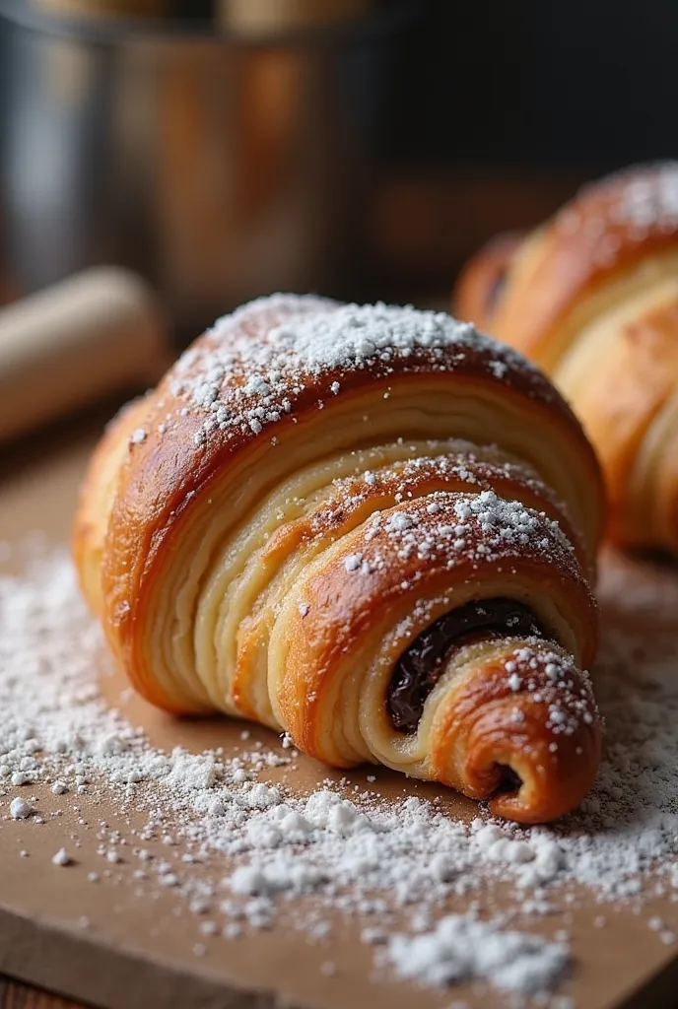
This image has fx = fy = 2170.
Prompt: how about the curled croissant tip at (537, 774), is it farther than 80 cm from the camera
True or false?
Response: False

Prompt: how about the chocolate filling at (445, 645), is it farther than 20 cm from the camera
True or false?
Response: True

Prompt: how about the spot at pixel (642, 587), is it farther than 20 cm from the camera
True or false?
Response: True

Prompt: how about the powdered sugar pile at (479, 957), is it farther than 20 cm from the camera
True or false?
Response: True

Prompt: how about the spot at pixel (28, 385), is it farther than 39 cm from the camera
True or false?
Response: True

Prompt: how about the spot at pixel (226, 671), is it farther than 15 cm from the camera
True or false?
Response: True

